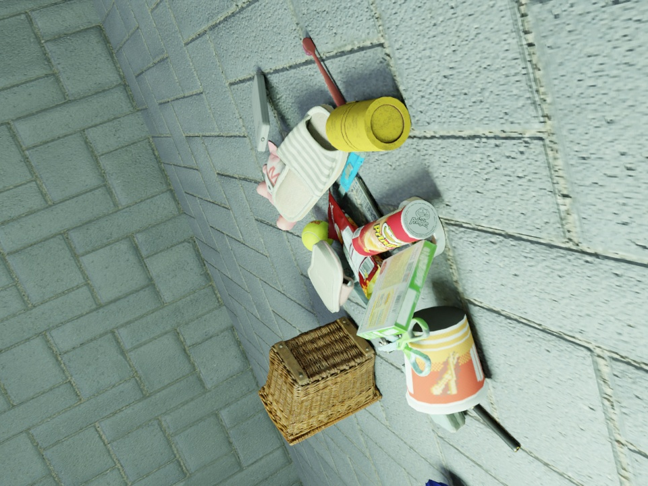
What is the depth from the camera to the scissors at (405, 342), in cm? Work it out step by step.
Edge pixels: (384, 337), (431, 366)
Real size across the view: about 8.0 cm
Size in the image = sqrt((431 - 384)^2 + (366 - 337)^2) = 55 px
Focal length: about 620 px
Depth = focal length * real size / size in the image = 620 * 8.0 / 55 = 90.2 cm
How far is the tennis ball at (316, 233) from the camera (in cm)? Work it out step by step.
Edge pixels: (311, 221), (311, 250)
Real size across the view: about 5.9 cm
Size in the image = 250 - 221 = 29 px
Depth = focal length * real size / size in the image = 620 * 5.9 / 29 = 126.1 cm
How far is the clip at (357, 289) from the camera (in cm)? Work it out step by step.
Edge pixels: (341, 259), (365, 306)
Real size across the view: about 10.3 cm
Size in the image = sqrt((365 - 341)^2 + (306 - 259)^2) = 53 px
Depth = focal length * real size / size in the image = 620 * 10.3 / 53 = 120.5 cm
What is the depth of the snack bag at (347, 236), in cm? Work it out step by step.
Edge pixels: (330, 190), (367, 300)
Real size across the view: about 20.8 cm
Size in the image = sqrt((367 - 330)^2 + (300 - 190)^2) = 116 px
Depth = focal length * real size / size in the image = 620 * 20.8 / 116 = 111.2 cm
